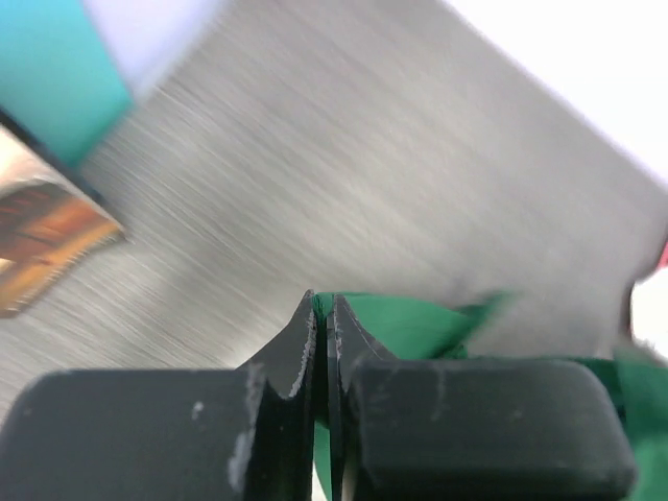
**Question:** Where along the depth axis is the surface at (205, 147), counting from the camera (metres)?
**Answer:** 0.445 m

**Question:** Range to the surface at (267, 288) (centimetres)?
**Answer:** 43.7 cm

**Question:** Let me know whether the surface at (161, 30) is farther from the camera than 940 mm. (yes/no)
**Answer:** No

